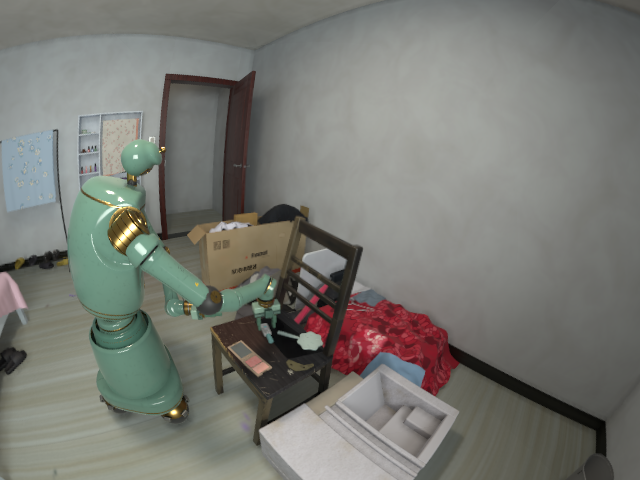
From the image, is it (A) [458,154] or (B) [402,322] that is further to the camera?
(B) [402,322]

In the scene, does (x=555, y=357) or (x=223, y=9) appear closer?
(x=555, y=357)

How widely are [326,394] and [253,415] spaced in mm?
446

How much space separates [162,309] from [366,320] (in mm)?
1561

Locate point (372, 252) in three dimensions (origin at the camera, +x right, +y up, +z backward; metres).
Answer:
(0.416, -0.099, -1.962)

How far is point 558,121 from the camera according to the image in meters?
0.816

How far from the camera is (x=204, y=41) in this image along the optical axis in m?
2.256

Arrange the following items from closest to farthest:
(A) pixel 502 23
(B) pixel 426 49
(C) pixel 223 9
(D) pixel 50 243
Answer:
(A) pixel 502 23
(B) pixel 426 49
(C) pixel 223 9
(D) pixel 50 243

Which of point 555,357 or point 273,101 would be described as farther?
point 273,101

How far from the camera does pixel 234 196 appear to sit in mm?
2810

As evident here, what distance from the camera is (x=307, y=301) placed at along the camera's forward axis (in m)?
1.054

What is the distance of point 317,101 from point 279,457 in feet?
8.301

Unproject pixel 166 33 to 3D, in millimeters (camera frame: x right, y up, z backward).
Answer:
(-1805, 2428, -1848)

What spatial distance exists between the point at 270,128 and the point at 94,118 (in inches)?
84.43

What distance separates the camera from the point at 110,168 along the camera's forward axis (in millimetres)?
2063

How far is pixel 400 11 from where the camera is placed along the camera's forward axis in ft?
4.246

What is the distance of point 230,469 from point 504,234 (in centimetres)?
186.6

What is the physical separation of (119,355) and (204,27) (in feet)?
10.248

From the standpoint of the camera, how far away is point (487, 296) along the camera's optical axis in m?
1.321

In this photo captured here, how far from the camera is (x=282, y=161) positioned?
2.633 metres

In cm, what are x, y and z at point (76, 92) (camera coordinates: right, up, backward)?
(-267.2, 161.9, -146.9)

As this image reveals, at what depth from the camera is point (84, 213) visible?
497 millimetres

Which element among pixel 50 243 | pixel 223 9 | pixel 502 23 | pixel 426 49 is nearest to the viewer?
pixel 502 23
